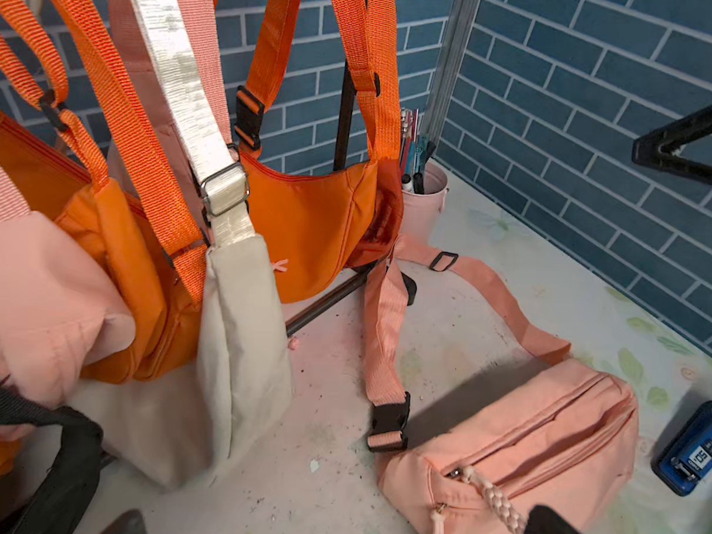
1. Say whether the pink bag at (516, 460) is less than 70 cm from the pincer tips. Write 1 for yes and 0 for no.
1
